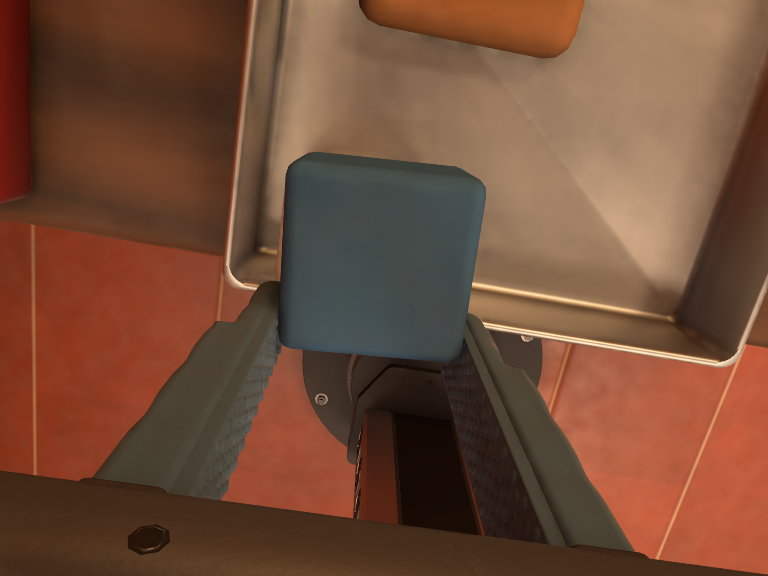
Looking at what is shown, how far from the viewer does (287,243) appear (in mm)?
164

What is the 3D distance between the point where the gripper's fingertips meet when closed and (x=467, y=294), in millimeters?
51

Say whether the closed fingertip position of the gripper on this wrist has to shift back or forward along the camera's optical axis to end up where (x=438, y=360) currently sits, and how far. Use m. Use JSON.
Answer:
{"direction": "back", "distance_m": 0.031}

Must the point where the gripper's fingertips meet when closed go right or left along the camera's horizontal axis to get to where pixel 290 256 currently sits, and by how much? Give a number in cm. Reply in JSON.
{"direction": "left", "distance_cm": 2.2}

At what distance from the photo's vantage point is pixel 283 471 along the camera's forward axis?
1215 millimetres

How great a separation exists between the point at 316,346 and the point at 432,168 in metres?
0.068

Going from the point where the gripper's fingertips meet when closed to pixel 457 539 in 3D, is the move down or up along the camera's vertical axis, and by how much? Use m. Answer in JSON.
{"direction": "down", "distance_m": 0.020}

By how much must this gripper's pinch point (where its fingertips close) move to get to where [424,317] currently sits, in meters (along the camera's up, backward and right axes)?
(0.006, 0.037, 0.019)

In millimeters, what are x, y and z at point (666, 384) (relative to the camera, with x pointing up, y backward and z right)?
(-205, -1168, 601)

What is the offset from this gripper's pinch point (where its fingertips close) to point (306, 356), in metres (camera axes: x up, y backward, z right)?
(-0.120, -0.875, -0.147)

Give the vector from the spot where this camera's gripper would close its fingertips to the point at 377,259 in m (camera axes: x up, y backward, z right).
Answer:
(0.023, 0.043, 0.004)

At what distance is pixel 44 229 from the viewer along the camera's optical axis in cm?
104.3

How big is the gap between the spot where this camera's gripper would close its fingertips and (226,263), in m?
0.061

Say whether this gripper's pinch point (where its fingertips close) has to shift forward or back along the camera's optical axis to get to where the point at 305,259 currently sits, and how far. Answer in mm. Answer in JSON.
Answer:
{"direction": "back", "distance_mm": 43}

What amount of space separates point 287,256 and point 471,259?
0.182 feet

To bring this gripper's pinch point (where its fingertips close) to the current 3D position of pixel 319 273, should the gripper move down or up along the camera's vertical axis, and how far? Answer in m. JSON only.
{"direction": "up", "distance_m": 0.019}

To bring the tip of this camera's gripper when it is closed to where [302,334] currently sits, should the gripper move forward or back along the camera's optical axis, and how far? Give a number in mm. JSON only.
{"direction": "back", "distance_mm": 36}

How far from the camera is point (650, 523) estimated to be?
1.277m

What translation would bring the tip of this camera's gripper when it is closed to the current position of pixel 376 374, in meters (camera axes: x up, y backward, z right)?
(-0.142, -0.786, -0.007)

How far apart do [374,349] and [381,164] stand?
0.190 feet
